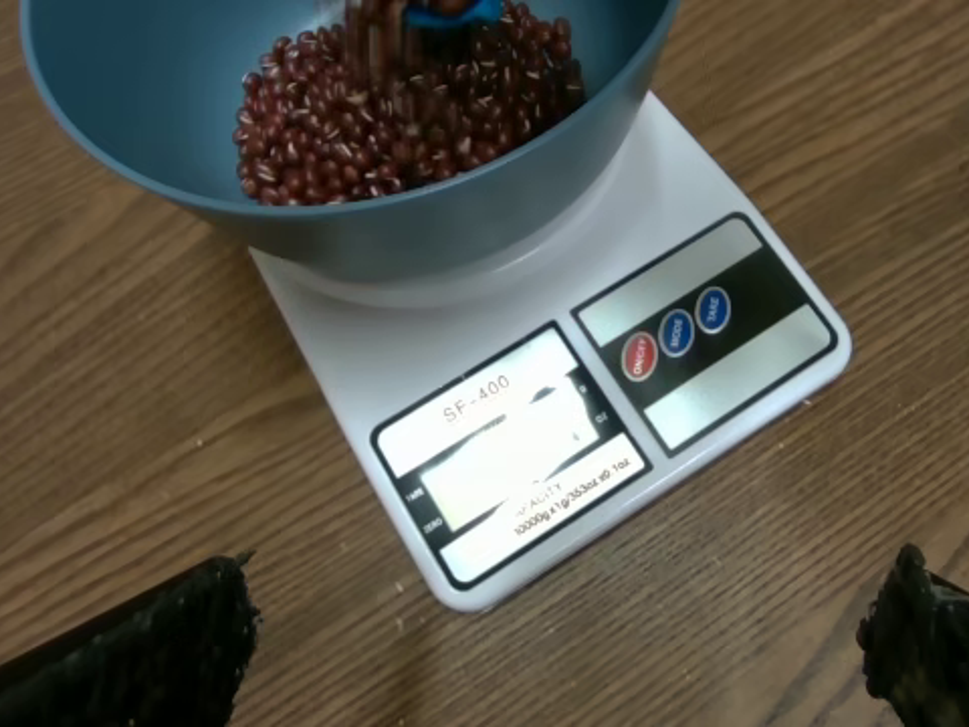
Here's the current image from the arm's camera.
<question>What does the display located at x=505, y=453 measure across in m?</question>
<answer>approximately 0.068 m</answer>
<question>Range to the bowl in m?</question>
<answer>approximately 0.187 m</answer>
